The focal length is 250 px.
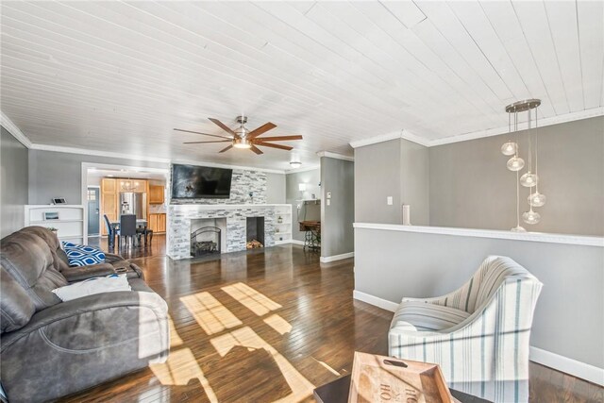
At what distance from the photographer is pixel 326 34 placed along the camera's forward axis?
1.67 metres

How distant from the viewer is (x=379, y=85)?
7.82 ft

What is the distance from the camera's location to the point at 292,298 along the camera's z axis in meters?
3.57

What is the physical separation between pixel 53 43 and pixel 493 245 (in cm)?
384

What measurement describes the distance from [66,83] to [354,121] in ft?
9.98

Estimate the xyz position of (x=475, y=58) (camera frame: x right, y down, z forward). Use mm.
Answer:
(1351, -1112, 1977)

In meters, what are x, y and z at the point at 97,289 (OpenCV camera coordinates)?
(-1.68, 0.72, 2.08)

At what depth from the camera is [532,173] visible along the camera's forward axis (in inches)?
136

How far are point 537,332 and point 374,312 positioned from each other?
1.51 m

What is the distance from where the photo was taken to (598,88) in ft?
8.07

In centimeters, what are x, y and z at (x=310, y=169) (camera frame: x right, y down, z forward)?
(27, -97, 764)

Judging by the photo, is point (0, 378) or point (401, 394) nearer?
point (401, 394)

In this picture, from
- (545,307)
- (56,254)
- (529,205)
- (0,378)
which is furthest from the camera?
(529,205)

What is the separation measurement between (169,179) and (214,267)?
2.46 metres

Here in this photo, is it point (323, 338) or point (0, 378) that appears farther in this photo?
point (323, 338)

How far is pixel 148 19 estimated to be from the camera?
1.53 meters

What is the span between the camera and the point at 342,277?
455 centimetres

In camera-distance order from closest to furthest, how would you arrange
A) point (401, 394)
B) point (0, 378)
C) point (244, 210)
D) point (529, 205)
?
point (401, 394) < point (0, 378) < point (529, 205) < point (244, 210)

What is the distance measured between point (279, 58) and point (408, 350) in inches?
87.9

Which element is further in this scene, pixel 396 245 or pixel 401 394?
pixel 396 245

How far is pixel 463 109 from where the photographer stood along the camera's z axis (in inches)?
118

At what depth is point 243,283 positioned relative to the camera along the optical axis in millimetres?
4254

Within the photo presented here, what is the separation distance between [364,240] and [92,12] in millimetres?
3355
